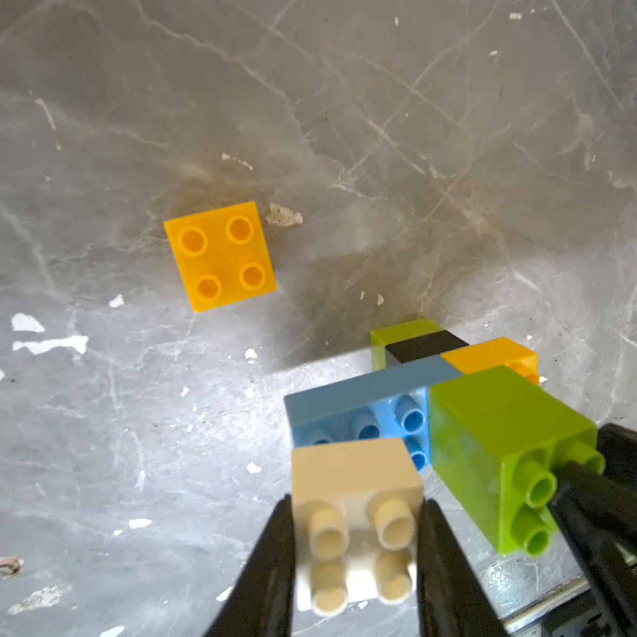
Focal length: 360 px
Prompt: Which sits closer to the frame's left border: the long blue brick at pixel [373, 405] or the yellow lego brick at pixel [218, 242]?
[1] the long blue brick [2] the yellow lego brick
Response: [2] the yellow lego brick

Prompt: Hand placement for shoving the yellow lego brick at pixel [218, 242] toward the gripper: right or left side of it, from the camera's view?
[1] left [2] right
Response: [1] left

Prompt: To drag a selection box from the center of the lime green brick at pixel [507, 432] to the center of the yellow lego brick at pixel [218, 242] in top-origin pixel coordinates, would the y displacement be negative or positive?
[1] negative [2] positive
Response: [1] negative

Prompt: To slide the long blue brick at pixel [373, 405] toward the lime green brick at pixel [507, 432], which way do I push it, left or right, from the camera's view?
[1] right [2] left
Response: [1] right

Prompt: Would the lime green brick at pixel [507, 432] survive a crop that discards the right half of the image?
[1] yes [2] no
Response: [2] no

